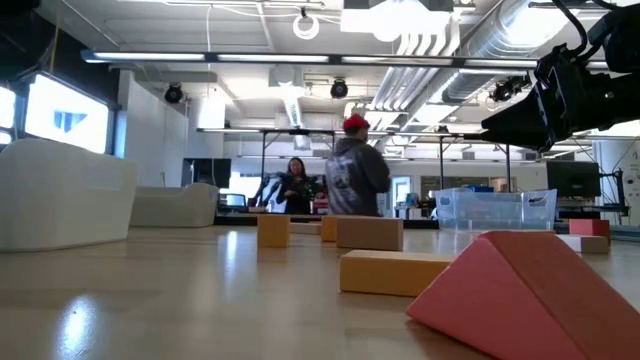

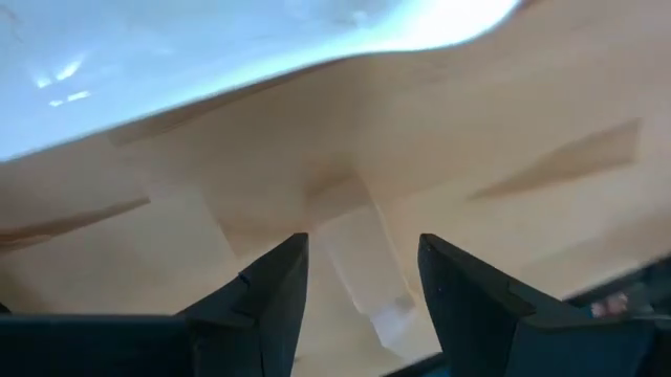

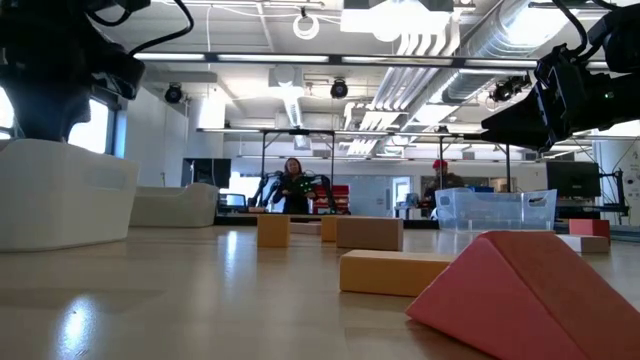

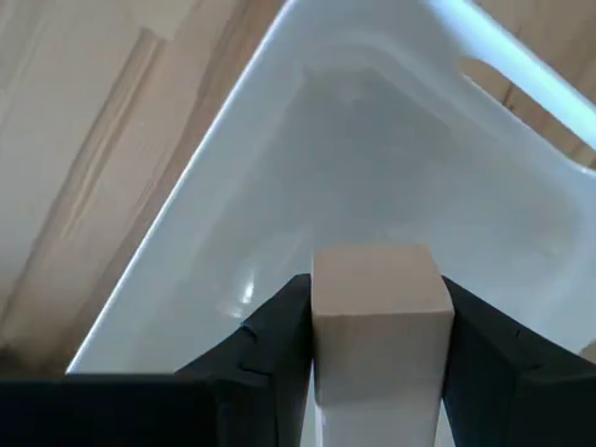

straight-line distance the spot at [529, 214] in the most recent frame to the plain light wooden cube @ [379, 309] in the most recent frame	13.4 cm.
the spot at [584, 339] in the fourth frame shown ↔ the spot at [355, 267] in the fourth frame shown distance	17.5 cm.
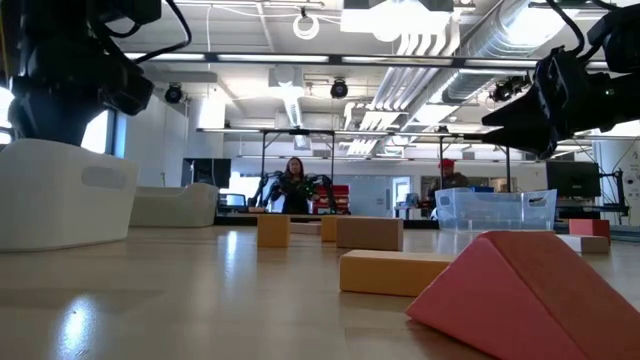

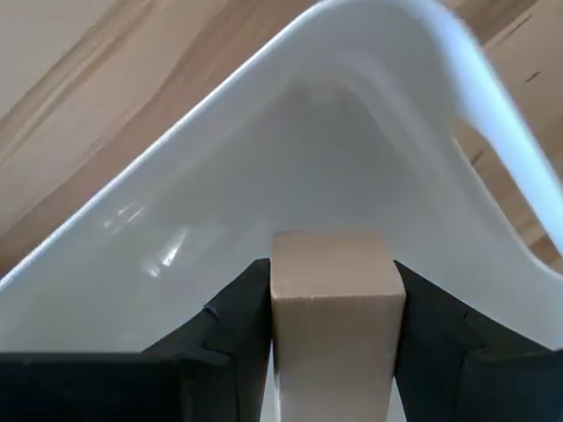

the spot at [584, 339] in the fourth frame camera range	19.4 cm.
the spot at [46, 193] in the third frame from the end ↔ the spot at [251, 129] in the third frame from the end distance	8.9 cm.
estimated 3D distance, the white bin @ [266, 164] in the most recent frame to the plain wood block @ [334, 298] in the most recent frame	9.0 cm.
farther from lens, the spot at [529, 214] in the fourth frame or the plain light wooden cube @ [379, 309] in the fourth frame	The spot at [529, 214] in the fourth frame.
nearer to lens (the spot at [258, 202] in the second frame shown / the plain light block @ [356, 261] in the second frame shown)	The spot at [258, 202] in the second frame shown.
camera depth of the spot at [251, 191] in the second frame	16.4 cm.
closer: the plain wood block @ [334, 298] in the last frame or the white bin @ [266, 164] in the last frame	The plain wood block.
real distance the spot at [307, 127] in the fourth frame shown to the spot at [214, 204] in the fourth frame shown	5.2 cm.
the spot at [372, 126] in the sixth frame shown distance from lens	15.5 cm.
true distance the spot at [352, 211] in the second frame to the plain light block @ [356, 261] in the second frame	3.4 cm.
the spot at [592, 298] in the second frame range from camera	27.1 cm.
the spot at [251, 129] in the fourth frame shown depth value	16.9 cm.
